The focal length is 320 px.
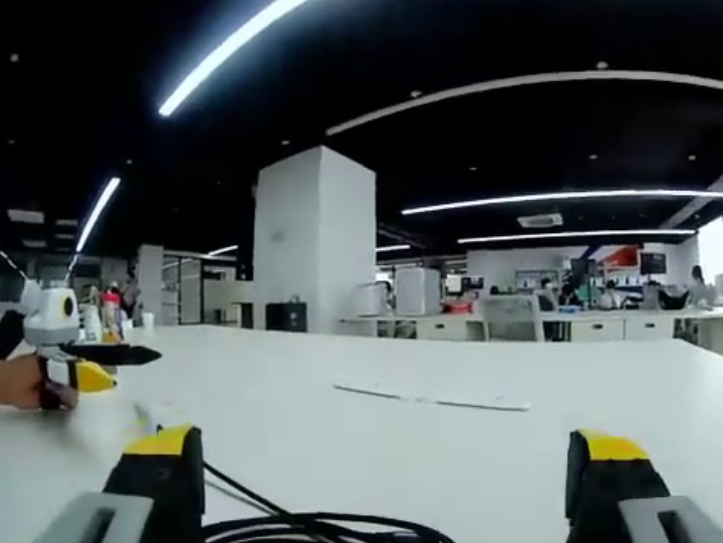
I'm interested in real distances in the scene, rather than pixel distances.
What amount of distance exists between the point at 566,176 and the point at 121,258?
8209 millimetres

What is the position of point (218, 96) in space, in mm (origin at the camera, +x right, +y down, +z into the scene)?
(-1366, -1664, 2502)

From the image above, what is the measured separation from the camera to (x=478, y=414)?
1.103ft

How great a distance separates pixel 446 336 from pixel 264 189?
9.208ft

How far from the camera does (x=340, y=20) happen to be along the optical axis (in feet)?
5.878

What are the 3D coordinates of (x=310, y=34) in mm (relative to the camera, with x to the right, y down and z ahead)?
(-417, -1794, 1918)

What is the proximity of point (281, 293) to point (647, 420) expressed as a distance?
137.29 inches

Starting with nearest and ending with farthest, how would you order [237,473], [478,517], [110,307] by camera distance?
[478,517] → [237,473] → [110,307]

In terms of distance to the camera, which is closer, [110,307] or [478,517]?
[478,517]

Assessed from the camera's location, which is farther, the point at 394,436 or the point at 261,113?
the point at 261,113

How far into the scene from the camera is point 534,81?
212.0cm

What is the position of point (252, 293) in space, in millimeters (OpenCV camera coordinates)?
(-1334, 255, 3766)

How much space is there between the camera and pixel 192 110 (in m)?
2.623

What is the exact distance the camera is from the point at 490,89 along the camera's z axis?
2455 millimetres

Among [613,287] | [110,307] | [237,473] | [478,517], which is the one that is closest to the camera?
[478,517]

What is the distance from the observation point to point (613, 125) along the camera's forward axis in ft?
8.064

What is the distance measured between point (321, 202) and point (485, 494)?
10.872 ft

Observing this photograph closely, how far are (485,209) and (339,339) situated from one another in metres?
4.522

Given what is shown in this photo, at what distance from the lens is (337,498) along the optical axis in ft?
0.601

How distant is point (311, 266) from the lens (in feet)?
10.775

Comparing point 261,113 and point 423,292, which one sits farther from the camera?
point 261,113

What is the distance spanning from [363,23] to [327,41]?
1.084 ft

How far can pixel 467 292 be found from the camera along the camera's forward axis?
5.186 m
